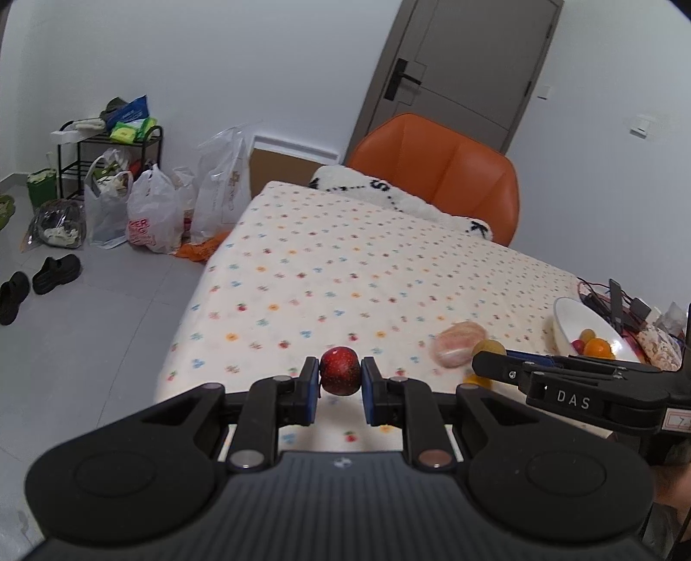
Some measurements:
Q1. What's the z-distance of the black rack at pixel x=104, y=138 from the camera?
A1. Somewhere near 46.2 inches.

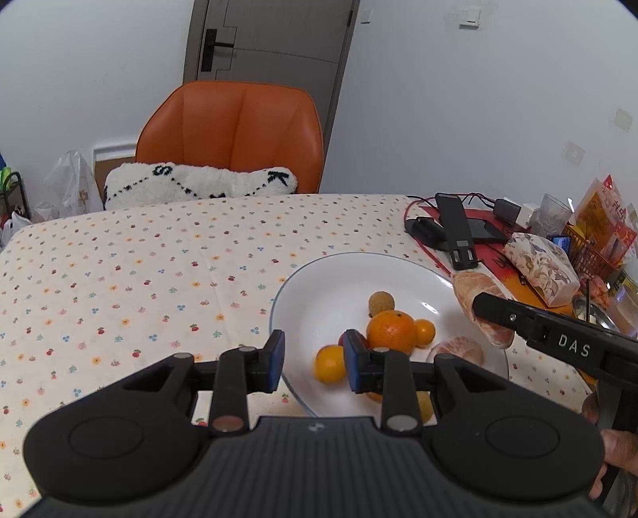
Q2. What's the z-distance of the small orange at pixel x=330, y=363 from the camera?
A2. Somewhere near 8.1 inches.

